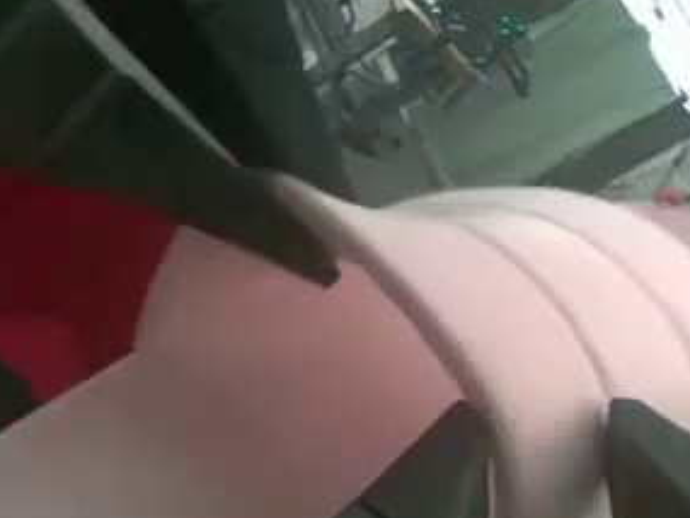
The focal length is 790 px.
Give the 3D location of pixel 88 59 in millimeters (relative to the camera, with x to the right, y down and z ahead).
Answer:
(-31, -25, 105)

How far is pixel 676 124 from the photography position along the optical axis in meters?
3.775

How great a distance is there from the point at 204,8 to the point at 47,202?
451 millimetres

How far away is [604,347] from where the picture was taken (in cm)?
11.6

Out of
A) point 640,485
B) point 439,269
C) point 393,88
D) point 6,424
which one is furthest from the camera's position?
point 393,88

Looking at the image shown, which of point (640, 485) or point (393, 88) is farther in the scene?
point (393, 88)

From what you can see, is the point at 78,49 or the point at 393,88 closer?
the point at 78,49

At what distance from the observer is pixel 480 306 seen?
0.364ft

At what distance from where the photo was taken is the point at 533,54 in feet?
13.416

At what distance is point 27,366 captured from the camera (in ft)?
1.938

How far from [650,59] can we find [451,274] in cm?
417.1

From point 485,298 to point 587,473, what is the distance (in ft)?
0.095

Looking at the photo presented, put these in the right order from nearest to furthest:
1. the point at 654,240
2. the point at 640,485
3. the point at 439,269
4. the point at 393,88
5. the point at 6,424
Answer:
the point at 640,485
the point at 439,269
the point at 654,240
the point at 6,424
the point at 393,88

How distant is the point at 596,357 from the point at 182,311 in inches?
3.69

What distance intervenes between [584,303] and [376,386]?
1.99 inches

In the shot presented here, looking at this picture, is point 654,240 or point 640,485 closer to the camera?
point 640,485

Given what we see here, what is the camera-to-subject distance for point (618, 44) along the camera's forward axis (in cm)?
392.2

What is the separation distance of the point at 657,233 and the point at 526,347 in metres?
0.059

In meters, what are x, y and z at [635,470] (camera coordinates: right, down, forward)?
(0.034, 0.025, 0.087)

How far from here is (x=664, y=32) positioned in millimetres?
3856

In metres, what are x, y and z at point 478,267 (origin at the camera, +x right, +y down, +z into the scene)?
(0.021, 0.001, 0.119)

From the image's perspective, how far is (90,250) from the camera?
585mm

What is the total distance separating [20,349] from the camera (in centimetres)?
59.4
